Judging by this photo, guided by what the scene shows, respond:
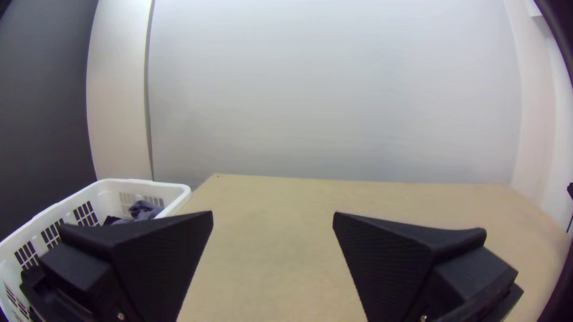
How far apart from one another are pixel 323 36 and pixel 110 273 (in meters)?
0.70

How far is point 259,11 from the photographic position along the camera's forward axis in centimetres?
54.2

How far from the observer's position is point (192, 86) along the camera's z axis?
65.9 cm

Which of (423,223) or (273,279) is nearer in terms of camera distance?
(273,279)

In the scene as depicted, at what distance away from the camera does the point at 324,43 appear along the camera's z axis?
55.1cm

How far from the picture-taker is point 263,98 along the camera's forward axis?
2.094 feet

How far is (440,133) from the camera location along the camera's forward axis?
0.57m

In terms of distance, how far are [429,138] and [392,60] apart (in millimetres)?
310

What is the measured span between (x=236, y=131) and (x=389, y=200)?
1.687 feet

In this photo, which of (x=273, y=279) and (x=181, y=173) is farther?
(x=181, y=173)

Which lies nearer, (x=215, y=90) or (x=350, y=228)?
(x=350, y=228)

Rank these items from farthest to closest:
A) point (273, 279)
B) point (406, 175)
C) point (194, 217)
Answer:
1. point (406, 175)
2. point (273, 279)
3. point (194, 217)

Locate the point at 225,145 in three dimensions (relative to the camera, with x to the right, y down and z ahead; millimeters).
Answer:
(-162, -69, 708)

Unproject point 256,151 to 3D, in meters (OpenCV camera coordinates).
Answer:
(-0.053, -0.045, 0.697)

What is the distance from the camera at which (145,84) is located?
0.68 metres

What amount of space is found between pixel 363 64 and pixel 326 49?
127 millimetres

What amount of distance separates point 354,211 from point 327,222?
6.6 cm

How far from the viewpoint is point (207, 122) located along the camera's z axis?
2.273 ft

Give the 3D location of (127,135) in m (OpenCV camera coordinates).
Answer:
(-0.669, -0.135, 0.776)

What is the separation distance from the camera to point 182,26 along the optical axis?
586 millimetres

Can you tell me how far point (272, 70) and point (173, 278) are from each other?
641mm

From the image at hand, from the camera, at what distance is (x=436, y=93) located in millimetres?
529

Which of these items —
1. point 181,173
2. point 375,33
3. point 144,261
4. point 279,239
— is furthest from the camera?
point 181,173
